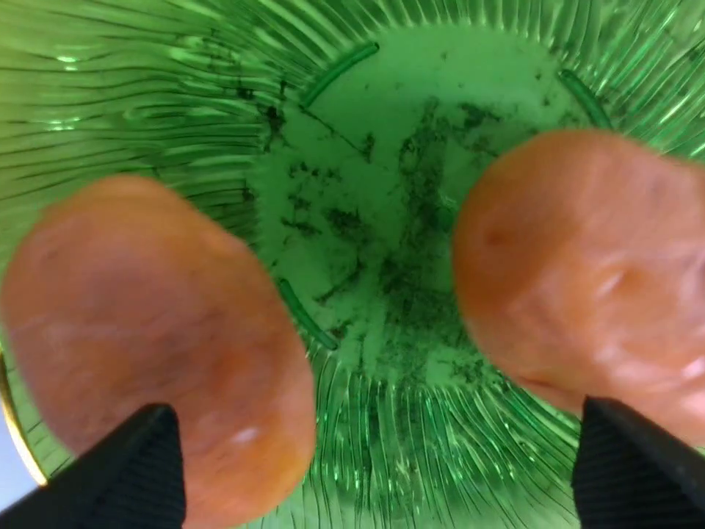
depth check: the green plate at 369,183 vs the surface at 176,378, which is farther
The green plate at 369,183

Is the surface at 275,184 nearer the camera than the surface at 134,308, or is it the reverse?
The surface at 134,308

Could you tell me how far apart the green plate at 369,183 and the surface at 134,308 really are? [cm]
8.4 centimetres

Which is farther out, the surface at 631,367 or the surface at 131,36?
The surface at 131,36

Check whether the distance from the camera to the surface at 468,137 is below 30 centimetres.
Yep

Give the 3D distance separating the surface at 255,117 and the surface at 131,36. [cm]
3.9 centimetres

